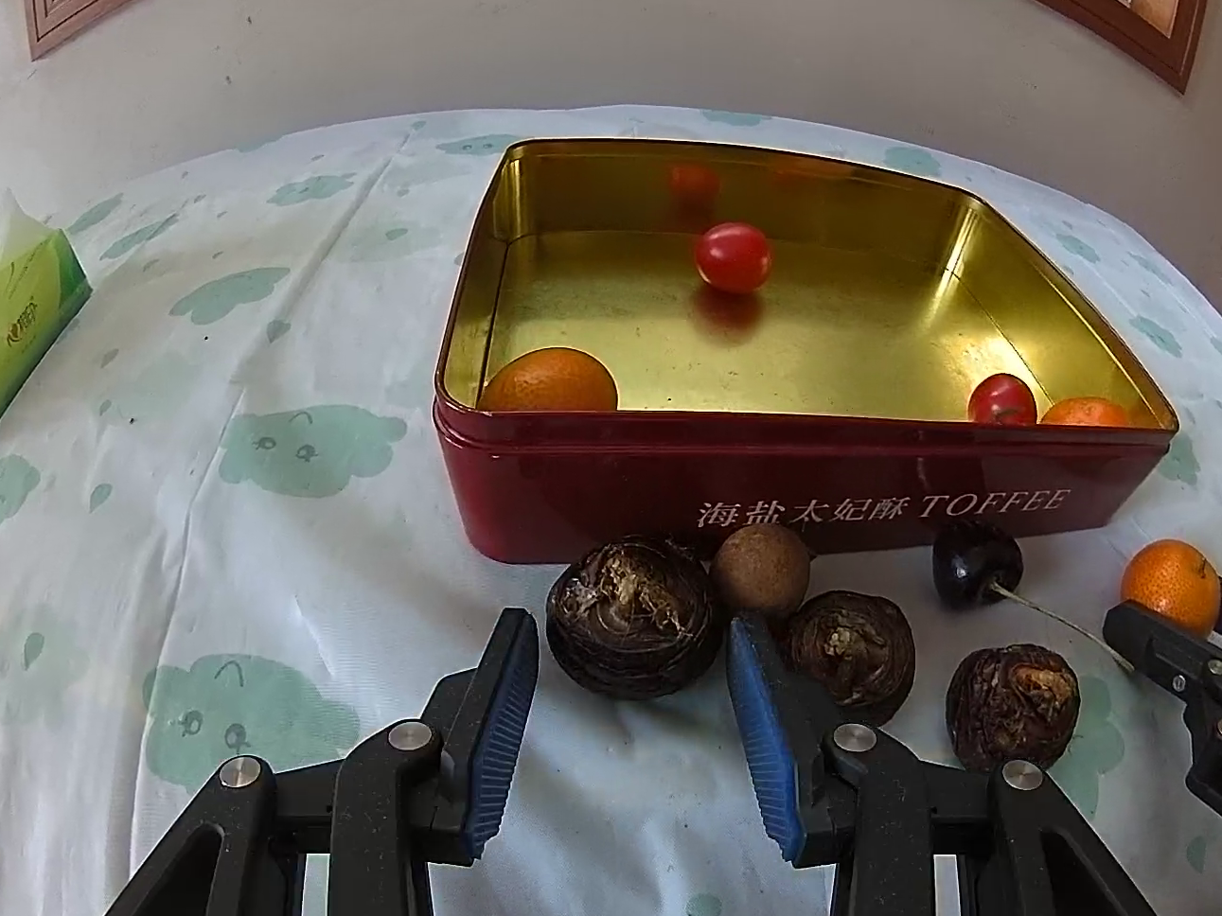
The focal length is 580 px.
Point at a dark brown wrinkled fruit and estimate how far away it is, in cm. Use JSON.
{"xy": [1012, 702], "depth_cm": 10.6}
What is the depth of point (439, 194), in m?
0.29
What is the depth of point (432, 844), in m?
0.06
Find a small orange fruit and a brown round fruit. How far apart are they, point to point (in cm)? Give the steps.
Small orange fruit: pixel (555, 378), depth ≈ 14.6 cm
Brown round fruit: pixel (759, 570), depth ≈ 12.7 cm
Offset in the image plane ≈ 6.6 cm
Depth offset = 14.6 − 12.7 = 1.9 cm
Total distance = √(offset in the image plane² + depth offset²) = √(6.6² + 1.9²) = 6.9 cm
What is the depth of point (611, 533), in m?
0.14
